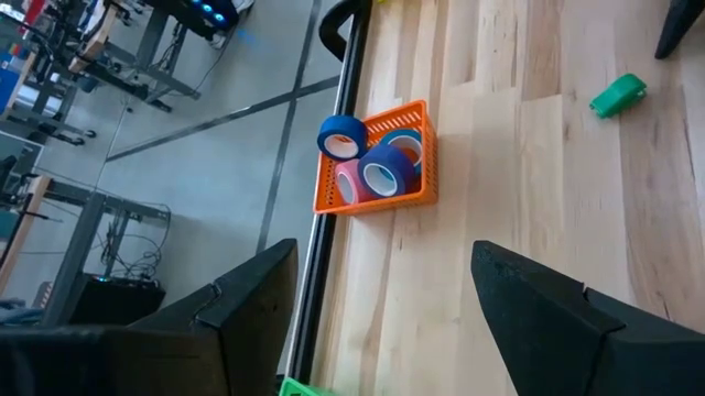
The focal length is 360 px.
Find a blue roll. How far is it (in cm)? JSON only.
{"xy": [344, 130], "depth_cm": 41.9}
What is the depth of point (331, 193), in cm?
46.1
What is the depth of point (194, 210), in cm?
258.8
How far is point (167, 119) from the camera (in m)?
3.51
